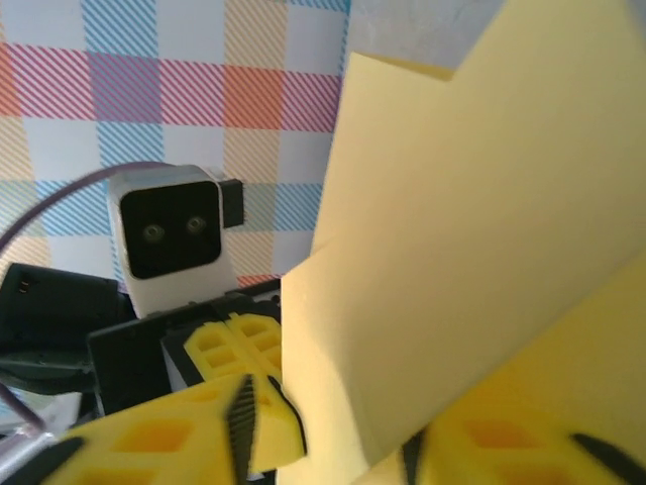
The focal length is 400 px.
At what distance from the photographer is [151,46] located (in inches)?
20.28

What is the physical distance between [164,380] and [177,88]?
47.9 centimetres

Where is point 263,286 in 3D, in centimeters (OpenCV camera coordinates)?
(-2.9, 2.3, 21.4)

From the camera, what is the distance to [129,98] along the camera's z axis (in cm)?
53.2

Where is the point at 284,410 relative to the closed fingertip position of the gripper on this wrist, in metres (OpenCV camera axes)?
(-0.012, 0.016, 0.028)

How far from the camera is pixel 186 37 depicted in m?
0.523

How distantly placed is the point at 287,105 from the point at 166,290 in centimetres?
47.4

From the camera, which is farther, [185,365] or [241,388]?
[185,365]

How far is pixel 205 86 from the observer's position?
1.816 ft

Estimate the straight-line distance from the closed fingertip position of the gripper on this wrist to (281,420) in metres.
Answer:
0.034

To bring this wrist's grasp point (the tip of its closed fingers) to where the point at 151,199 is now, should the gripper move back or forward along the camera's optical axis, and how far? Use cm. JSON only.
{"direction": "forward", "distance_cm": 6.8}

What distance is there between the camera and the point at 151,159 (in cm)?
57.0

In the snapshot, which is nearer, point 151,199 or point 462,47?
point 151,199

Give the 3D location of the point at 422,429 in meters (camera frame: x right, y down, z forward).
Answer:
(0.018, 0.033, 0.069)

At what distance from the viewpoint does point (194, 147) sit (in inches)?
22.91

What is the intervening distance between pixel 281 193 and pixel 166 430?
595 mm

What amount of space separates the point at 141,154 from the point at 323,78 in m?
0.289

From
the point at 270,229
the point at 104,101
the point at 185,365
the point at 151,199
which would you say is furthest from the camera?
the point at 270,229

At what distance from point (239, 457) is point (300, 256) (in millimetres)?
632

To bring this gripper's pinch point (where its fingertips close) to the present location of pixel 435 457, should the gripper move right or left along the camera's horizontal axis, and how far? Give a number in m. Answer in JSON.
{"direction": "right", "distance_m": 0.017}

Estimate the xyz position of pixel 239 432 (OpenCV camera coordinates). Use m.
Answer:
(-0.016, 0.038, 0.080)

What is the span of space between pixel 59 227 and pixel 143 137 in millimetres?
178

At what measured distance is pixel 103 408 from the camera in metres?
0.161

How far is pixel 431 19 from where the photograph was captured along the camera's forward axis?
0.351 metres

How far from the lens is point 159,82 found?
0.536 metres

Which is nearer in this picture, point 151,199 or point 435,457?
point 435,457

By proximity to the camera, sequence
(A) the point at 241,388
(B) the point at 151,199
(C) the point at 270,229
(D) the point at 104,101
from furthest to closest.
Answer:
(C) the point at 270,229 > (D) the point at 104,101 > (B) the point at 151,199 > (A) the point at 241,388
